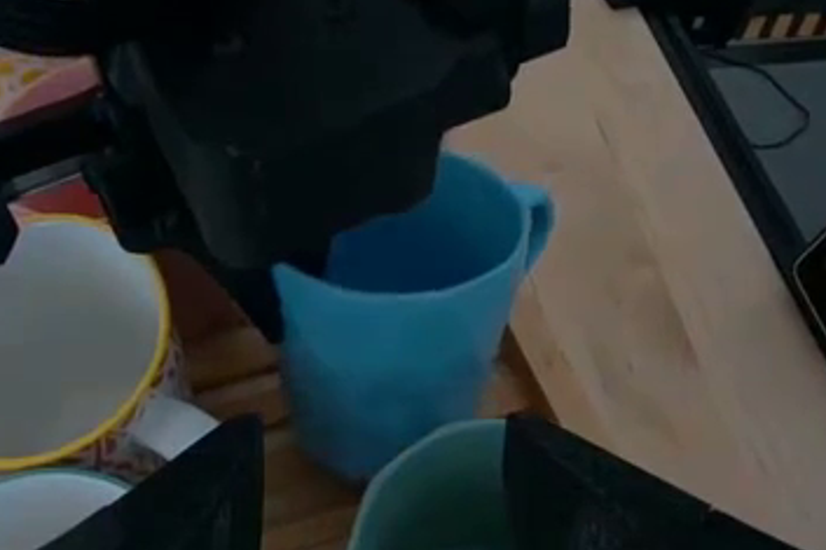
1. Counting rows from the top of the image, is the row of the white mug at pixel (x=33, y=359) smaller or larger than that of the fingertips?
smaller
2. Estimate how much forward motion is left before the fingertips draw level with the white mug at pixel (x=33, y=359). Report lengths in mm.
138
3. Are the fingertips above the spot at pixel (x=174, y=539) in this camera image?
yes
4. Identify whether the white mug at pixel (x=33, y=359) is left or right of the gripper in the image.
left
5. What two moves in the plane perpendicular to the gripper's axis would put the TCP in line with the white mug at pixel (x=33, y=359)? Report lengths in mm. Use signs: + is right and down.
[-110, 43]
